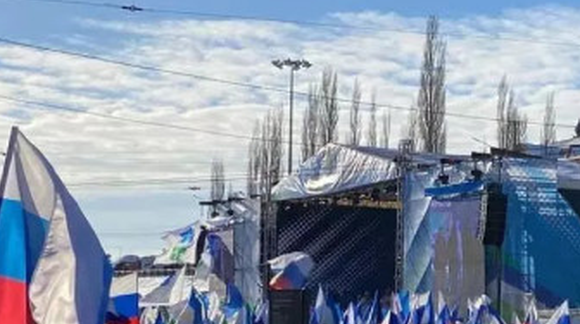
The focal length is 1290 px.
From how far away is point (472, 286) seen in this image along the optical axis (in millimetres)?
33311

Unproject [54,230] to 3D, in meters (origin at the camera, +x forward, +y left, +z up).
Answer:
(6.50, 1.14, -0.33)

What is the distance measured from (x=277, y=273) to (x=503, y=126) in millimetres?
29687

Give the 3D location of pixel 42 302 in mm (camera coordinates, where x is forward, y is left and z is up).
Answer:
(6390, 1179, -675)

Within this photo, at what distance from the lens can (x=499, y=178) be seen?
3312cm

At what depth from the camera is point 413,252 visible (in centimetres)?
3529

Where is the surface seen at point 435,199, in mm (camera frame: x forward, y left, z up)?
(34640, -3932, -1008)

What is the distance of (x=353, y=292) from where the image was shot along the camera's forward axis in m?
40.0

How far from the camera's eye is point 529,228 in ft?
108

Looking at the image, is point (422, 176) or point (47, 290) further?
point (422, 176)

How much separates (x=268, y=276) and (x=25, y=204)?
1170 inches

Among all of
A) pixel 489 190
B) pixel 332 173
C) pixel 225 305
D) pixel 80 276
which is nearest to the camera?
pixel 80 276

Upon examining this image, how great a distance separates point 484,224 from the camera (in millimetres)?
32416

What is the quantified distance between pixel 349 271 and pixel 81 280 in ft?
112

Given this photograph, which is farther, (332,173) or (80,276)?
(332,173)

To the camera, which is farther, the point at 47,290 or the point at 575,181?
the point at 575,181

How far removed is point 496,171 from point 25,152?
2747 cm

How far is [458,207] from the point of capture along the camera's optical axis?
111 feet

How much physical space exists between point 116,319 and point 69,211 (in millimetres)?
14861

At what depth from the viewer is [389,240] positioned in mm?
40523

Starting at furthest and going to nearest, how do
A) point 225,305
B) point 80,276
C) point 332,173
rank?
point 332,173, point 225,305, point 80,276

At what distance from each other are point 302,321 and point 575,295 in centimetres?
794

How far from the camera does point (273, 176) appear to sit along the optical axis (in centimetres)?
6574
